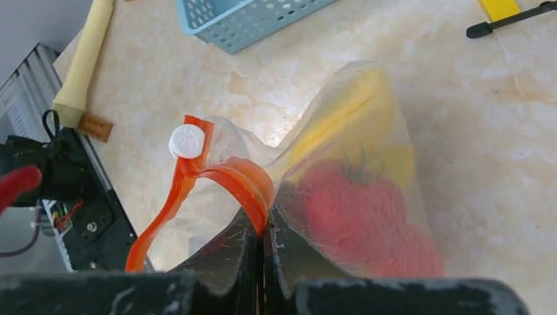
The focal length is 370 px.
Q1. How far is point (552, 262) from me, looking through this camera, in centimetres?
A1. Approximately 32.4 centimetres.

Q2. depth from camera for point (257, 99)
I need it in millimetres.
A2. Approximately 474 millimetres.

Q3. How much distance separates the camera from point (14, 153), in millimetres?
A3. Approximately 449 millimetres.

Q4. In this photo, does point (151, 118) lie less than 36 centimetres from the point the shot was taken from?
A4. Nope.

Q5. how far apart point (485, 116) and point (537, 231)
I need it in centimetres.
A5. Approximately 11.4 centimetres.

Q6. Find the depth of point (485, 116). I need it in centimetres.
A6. Approximately 36.5 centimetres.

